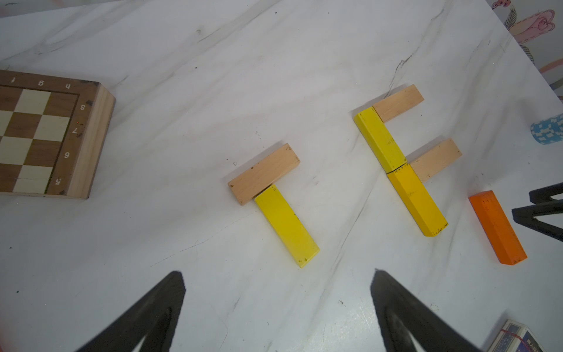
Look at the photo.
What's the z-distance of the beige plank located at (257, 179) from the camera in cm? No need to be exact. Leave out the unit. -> 23
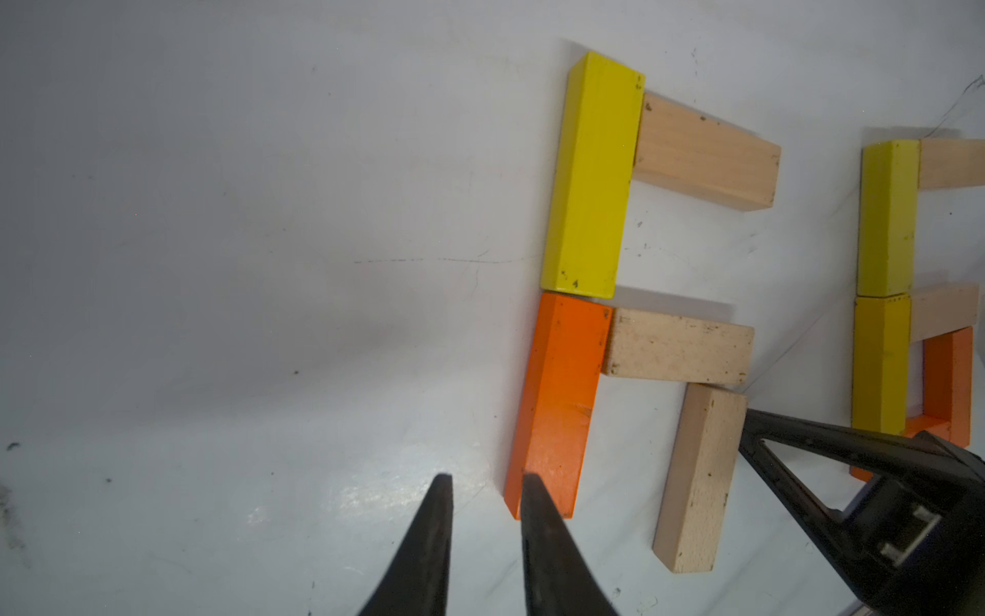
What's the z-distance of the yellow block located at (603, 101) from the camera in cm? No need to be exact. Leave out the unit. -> 14
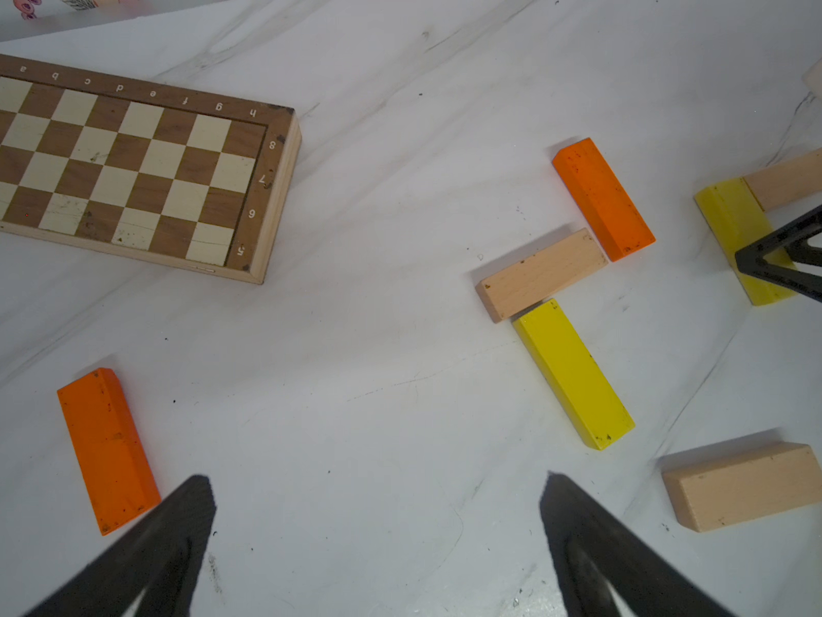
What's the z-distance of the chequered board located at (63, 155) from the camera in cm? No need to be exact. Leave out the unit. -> 24
